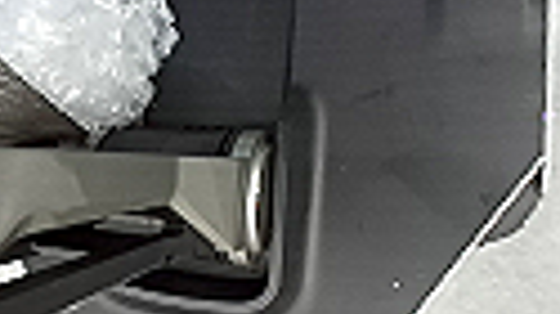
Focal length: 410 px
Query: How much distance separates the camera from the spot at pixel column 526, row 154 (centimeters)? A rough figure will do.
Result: 35 centimeters
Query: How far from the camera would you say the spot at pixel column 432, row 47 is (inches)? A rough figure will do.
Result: 15 inches
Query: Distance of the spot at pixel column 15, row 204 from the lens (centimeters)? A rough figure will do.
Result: 14 centimeters
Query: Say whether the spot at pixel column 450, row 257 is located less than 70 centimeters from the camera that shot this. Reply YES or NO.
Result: YES
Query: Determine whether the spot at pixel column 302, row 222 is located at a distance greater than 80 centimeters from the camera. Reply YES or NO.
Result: NO
